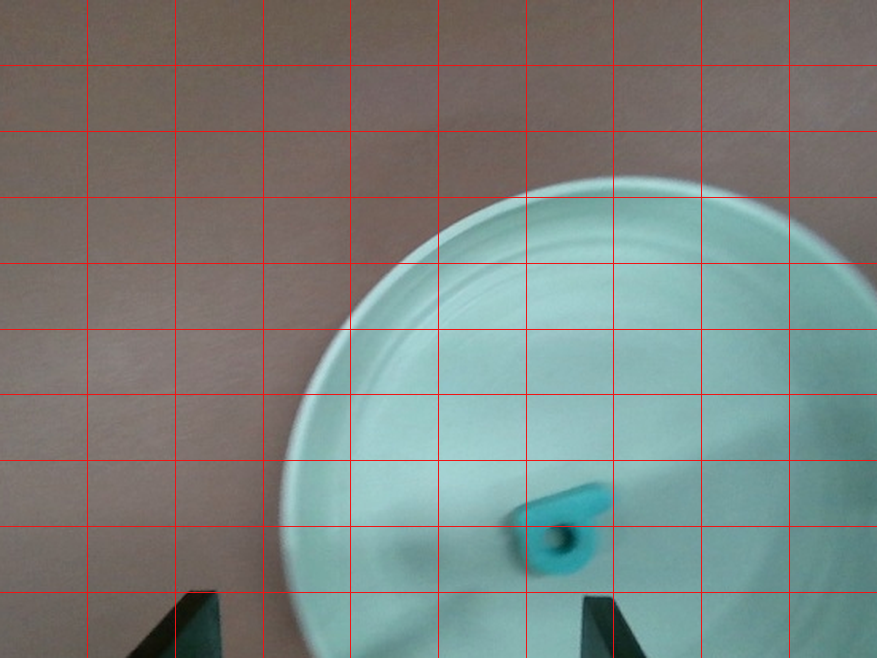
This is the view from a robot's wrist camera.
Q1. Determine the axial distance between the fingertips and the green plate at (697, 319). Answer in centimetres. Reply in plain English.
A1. About 4.5 cm, forward only.

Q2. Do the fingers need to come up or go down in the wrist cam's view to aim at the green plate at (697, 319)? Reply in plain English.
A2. Go up to aim at the green plate at (697, 319).

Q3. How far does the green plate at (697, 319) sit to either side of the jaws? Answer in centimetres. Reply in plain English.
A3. Roughly 9.3 cm to the right for the green plate at (697, 319).

